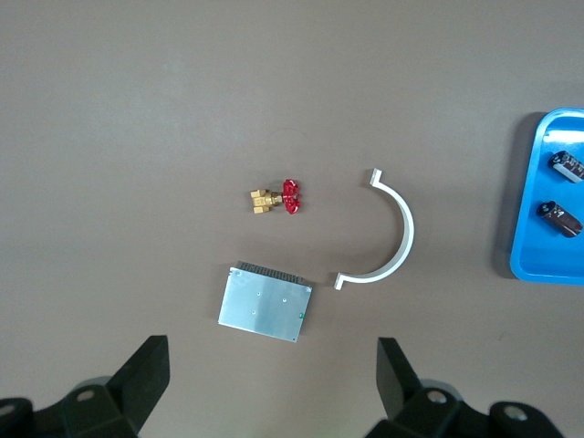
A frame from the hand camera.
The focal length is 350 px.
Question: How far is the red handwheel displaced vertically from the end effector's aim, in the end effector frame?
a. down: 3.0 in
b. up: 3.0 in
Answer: b

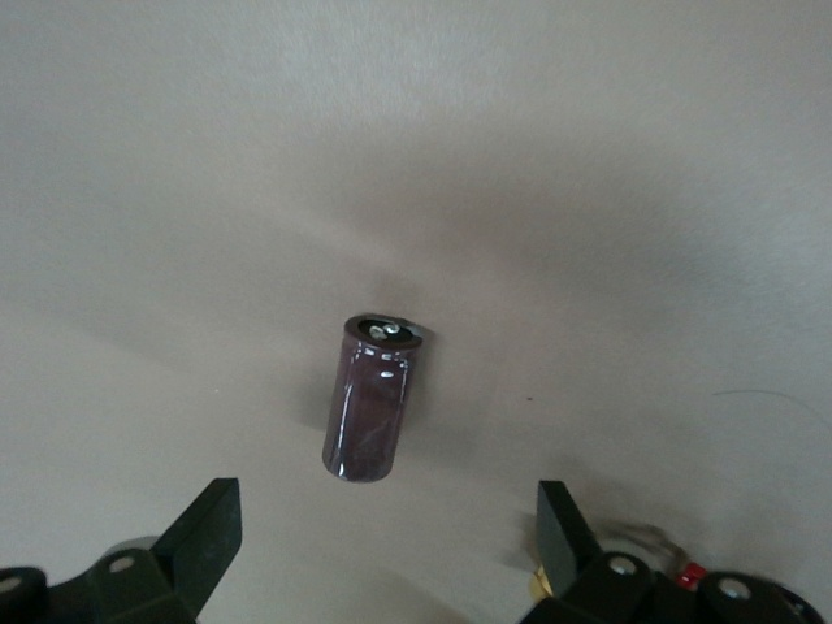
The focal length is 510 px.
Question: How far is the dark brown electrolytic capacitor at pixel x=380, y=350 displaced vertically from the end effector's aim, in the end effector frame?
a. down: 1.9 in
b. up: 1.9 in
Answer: b

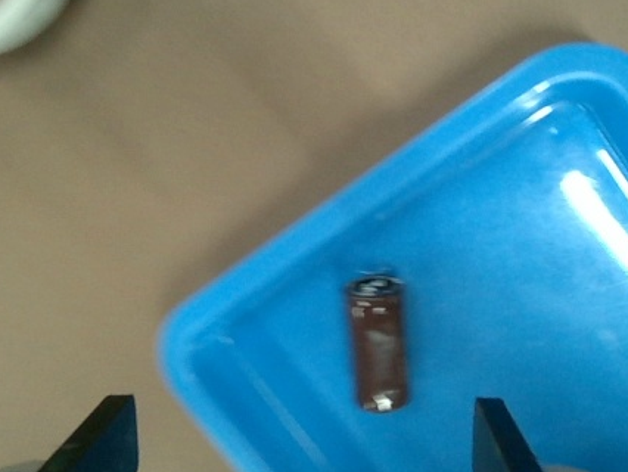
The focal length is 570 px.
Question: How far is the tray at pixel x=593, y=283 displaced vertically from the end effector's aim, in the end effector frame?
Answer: up: 0.8 in

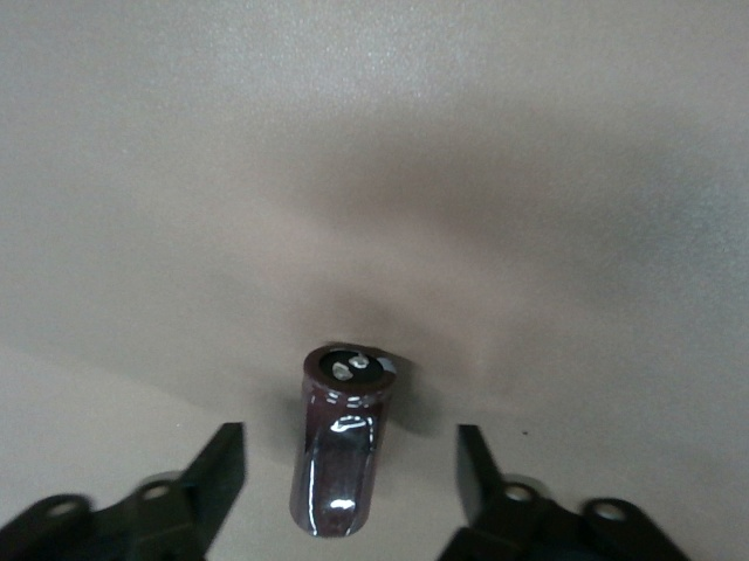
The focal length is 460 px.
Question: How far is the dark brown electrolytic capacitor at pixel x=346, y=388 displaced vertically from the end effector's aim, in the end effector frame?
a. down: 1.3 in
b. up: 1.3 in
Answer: b

